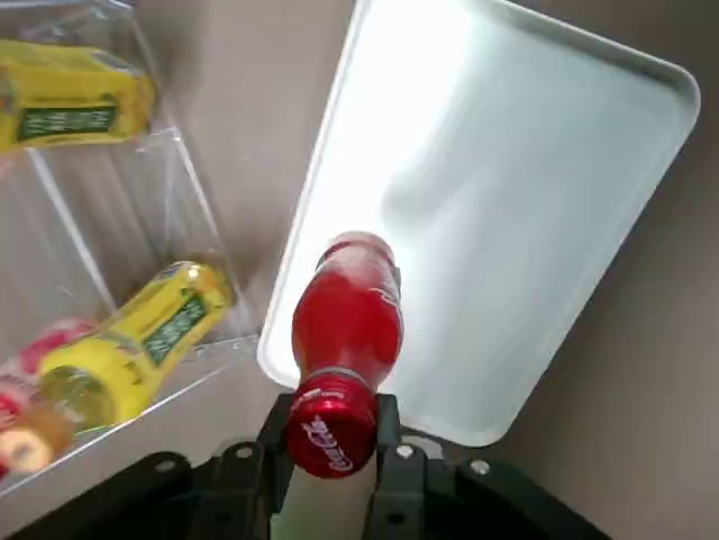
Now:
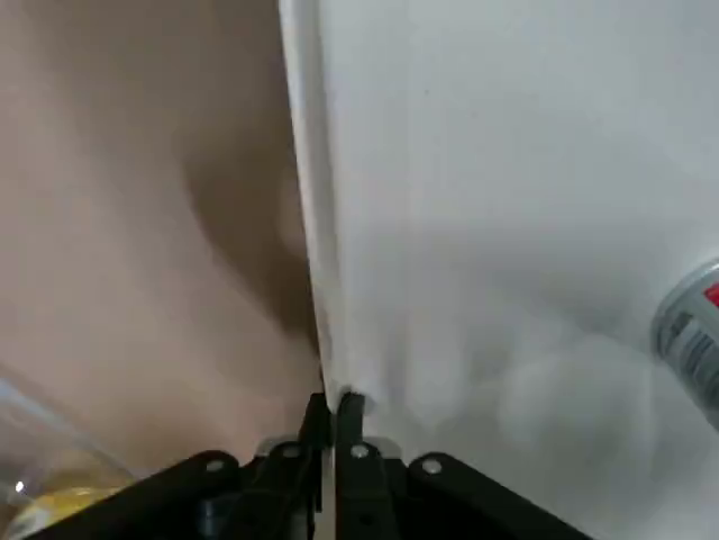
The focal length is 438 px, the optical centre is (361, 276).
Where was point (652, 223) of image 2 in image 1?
[479, 202]
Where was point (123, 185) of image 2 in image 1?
[308, 130]
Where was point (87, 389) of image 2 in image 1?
[241, 211]
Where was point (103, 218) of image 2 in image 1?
[294, 139]
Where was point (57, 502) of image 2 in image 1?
[199, 263]
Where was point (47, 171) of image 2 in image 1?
[285, 118]
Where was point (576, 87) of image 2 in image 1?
[460, 146]
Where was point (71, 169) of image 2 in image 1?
[293, 119]
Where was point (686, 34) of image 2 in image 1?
[491, 140]
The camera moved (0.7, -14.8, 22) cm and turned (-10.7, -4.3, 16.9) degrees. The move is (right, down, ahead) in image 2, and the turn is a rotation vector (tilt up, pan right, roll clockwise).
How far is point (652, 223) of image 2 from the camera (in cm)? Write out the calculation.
Match in image 1: (479, 202)
Lens distortion: small
Without the rotation = (479, 202) rotated by (10.7, 4.3, -16.9) degrees = (481, 73)
Disparity in x = 481 - 652 = -171 px
Pixels from centre = 481 - 361 = 120 px
Depth = (focal length * move right - pixels from centre * move ahead) / disparity = (438 * 0.7 - 120 * 22) / (-171) = (306.6 - 2640) / (-171) = -2333.4 / (-171) = 13.6 cm
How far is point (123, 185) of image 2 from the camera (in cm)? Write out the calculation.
Match in image 1: (308, 130)
Lens distortion: small
Without the rotation = (308, 130) rotated by (10.7, 4.3, -16.9) degrees = (282, 54)
Disparity in x = 282 - 123 = 159 px
Pixels from centre = 282 - 361 = -79 px
Depth = (focal length * move right - pixels from centre * move ahead) / disparity = (438 * 0.7 - (-79) * 22) / 159 = (306.6 - (-1738)) / 159 = 2044.6 / 159 = 12.9 cm
